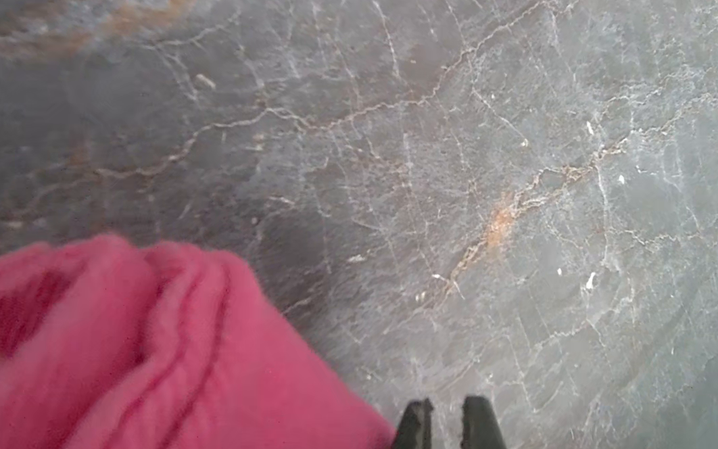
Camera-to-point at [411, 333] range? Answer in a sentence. The depth is 138 millimetres.
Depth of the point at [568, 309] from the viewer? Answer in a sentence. It's roughly 169 millimetres from the lens.
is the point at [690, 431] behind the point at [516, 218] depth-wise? Yep.
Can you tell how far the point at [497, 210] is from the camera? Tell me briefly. Looks like 152 millimetres.
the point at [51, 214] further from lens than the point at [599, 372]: Nope.
